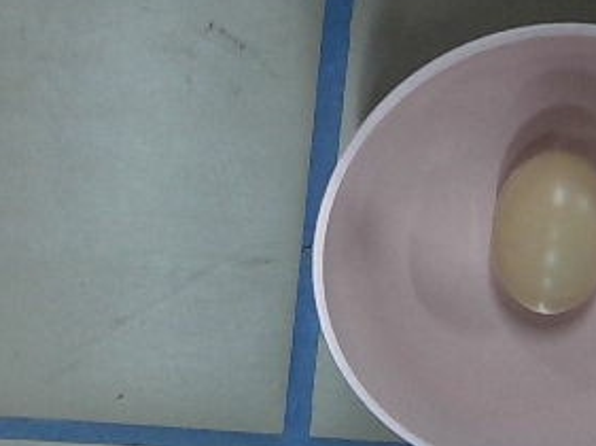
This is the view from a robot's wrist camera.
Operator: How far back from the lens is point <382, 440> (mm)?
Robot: 403 mm.
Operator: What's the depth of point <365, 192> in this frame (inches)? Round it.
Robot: 13 in.
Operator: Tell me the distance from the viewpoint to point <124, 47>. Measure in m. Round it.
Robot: 0.35 m.
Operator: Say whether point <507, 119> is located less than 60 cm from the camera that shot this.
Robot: Yep.
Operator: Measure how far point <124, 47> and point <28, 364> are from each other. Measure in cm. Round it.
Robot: 13 cm.
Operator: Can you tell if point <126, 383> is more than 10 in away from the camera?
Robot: Yep.
